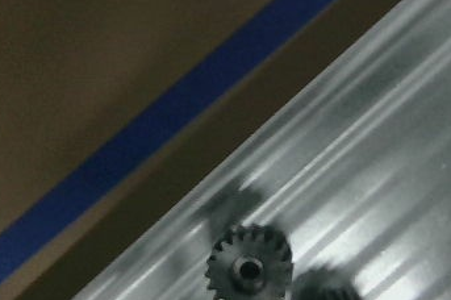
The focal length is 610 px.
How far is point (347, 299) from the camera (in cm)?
15.8
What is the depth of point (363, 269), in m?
0.16
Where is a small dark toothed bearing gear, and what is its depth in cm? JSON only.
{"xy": [250, 262], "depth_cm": 15.2}
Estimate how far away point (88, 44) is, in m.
0.15
